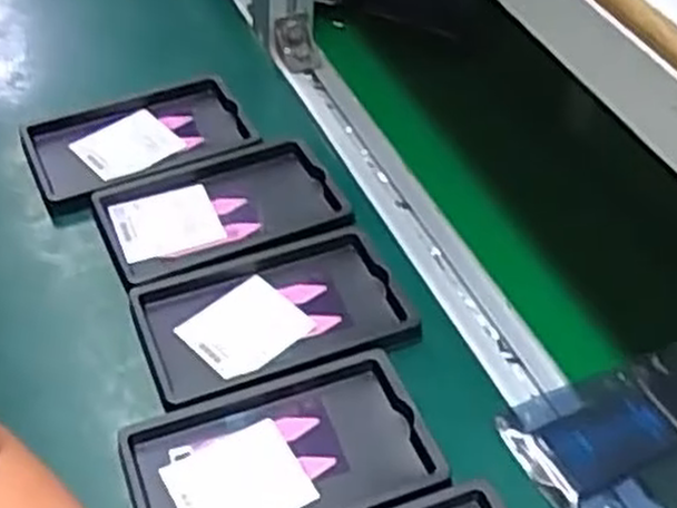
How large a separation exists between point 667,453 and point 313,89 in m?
0.379

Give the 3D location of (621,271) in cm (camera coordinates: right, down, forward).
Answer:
(20.1, 1.2, 63.9)

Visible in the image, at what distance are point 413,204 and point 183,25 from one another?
0.289m

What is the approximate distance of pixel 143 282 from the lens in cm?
54.8

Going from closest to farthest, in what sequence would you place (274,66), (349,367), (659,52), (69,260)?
(659,52) → (349,367) → (69,260) → (274,66)

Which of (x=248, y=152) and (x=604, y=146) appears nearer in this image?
(x=248, y=152)

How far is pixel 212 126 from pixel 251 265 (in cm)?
14.7

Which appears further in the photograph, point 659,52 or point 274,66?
point 274,66

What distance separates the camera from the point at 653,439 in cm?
51.0

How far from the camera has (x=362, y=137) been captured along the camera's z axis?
67.7cm

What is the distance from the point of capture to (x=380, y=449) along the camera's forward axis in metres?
0.486

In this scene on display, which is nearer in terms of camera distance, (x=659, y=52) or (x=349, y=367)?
(x=659, y=52)

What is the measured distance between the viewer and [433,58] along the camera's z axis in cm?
84.1

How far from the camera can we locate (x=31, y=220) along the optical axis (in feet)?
1.954

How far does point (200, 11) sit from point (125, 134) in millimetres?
182

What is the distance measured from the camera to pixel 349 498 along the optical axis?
0.462m

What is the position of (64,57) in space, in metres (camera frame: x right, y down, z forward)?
(-0.245, -0.176, 0.782)

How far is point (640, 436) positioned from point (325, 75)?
1.204ft

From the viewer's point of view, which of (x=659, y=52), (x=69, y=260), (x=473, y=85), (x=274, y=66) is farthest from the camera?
(x=473, y=85)

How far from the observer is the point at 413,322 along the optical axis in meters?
0.537

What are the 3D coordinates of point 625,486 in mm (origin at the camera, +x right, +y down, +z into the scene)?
(155, 126, 487)

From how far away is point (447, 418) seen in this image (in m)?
0.505

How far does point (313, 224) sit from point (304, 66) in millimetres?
188
